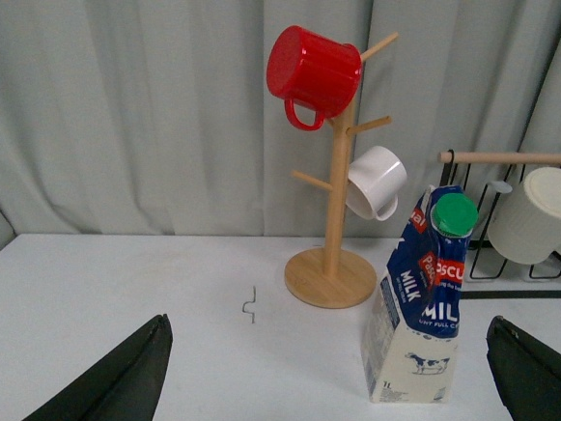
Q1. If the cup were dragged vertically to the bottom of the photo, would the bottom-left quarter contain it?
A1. no

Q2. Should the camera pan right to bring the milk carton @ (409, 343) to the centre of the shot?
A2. yes

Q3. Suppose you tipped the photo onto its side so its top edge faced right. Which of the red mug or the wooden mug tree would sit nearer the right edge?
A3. the red mug

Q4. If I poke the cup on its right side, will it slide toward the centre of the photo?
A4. yes

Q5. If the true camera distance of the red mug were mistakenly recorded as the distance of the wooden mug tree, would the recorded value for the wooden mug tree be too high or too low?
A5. too low

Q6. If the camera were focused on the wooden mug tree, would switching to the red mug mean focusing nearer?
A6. yes

